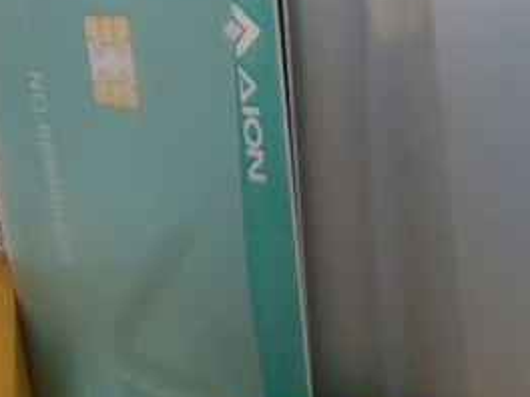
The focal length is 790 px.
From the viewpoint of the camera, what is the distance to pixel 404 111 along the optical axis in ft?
0.263

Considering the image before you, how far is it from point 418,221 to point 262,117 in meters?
0.020

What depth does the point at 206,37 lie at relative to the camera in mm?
87

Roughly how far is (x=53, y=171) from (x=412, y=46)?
0.183 feet

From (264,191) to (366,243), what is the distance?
0.013 metres

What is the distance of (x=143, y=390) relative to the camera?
0.112 meters

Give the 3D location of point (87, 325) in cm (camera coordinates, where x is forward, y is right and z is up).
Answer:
(11.6, -2.5, -1.8)

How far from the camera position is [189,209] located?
96 mm

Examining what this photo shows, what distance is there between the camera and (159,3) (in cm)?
8.9

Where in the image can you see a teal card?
(149,201)

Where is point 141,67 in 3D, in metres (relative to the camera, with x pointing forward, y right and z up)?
(0.094, -0.015, 0.016)

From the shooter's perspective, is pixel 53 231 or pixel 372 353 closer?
pixel 372 353

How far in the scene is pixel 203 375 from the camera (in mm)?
103

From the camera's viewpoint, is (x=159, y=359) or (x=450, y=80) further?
(x=159, y=359)

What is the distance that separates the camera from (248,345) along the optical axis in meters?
0.097

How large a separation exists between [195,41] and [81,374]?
58 millimetres

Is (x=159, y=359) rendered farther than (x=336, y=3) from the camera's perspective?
Yes

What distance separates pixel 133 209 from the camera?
0.102 m
